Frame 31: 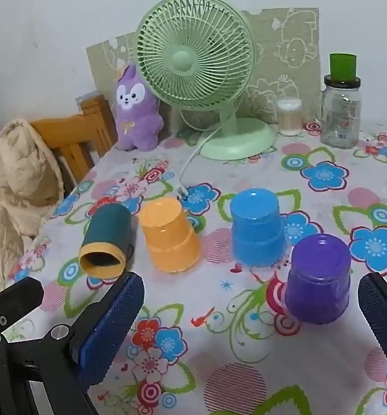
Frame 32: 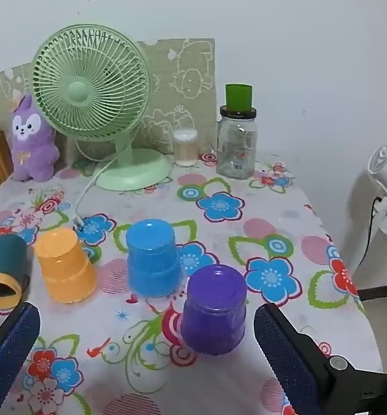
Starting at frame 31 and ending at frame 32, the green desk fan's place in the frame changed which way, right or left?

Left.

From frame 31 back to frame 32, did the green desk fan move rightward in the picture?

No.

